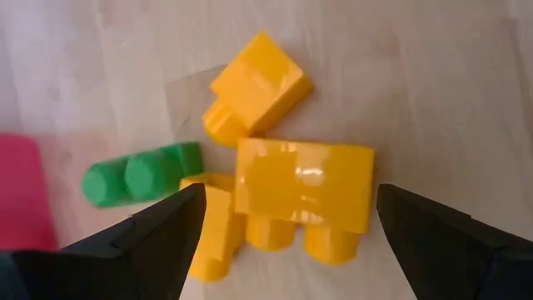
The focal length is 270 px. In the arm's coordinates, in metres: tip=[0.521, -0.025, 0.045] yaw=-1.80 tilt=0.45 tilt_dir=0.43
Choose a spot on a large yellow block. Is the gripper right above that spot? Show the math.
Large yellow block: at (304, 185)
Where the gripper would land: (299, 194)
Error right in the image ≈ 0.003 m
Error up in the image ≈ 0.004 m
Image right, in the arm's axes = (cos(yaw), sin(yaw)) = (cos(-1.80), sin(-1.80)) = (-0.227, -0.974)
Image up, in the arm's axes = (-sin(yaw), cos(yaw)) = (0.974, -0.227)
Move = error right · image right + error up · image up = 0.003 · (-0.227, -0.974) + 0.004 · (0.974, -0.227) = (0.003, -0.004) m
New position = tip + move = (0.521, -0.025) + (0.003, -0.004) = (0.524, -0.029) m
Length of the move = √(0.003² + (-0.004)²) = 0.005 m
Lined up (within 0.02 m)? 0.005 < 0.02, so yes
